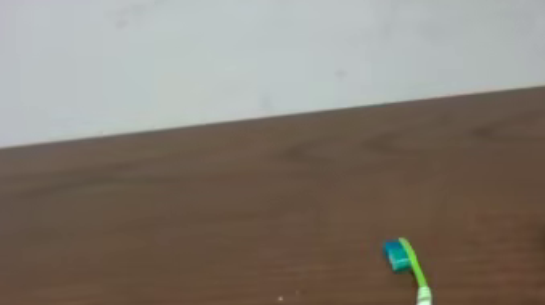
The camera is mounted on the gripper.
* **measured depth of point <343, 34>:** 58.6 cm
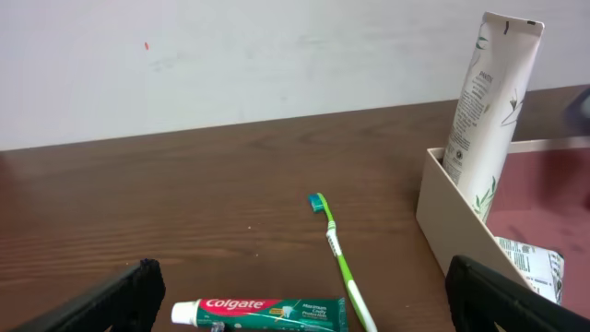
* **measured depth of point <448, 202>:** 25.9 cm
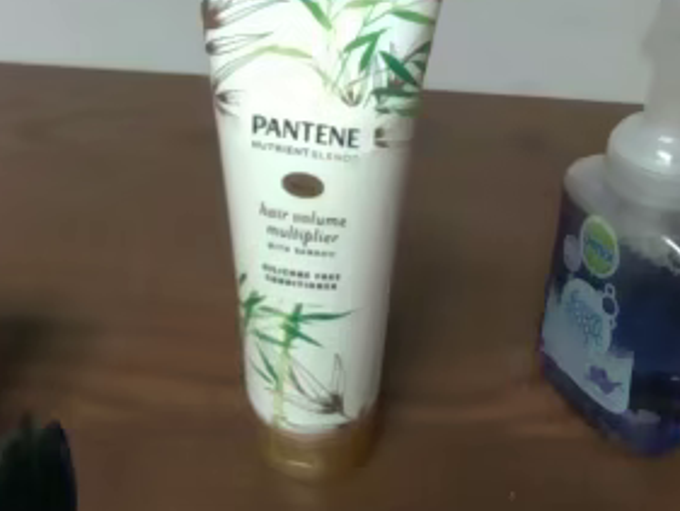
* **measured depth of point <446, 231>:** 44.5 cm
